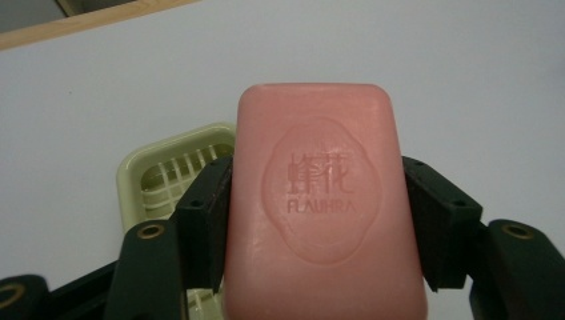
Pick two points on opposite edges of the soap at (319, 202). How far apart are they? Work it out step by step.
True size ≈ 5.0 cm
Edges: (231, 202), (408, 202)
Apparent size = 408 − 231 = 177 px
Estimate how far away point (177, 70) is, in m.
0.274
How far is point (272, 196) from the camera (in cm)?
7.9
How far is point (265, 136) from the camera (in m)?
0.086
